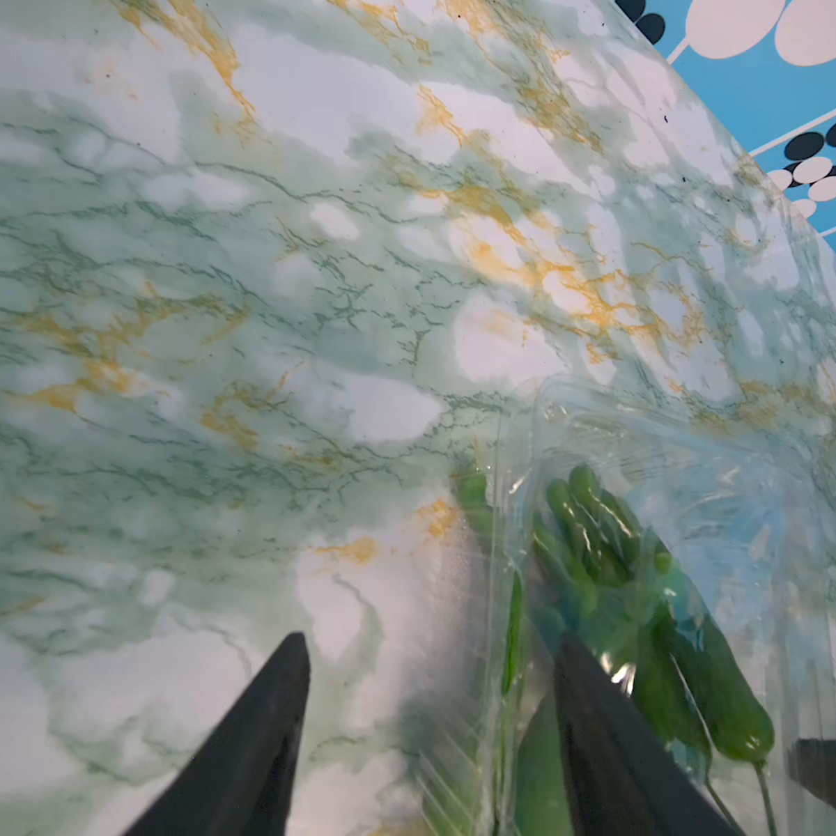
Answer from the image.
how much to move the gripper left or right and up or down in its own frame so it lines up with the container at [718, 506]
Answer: 6.6 in right and 3.4 in down
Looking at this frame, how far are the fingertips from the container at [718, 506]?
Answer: Approx. 9.4 in
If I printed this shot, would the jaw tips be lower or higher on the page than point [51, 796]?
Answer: Higher
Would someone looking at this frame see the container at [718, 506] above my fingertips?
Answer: Yes
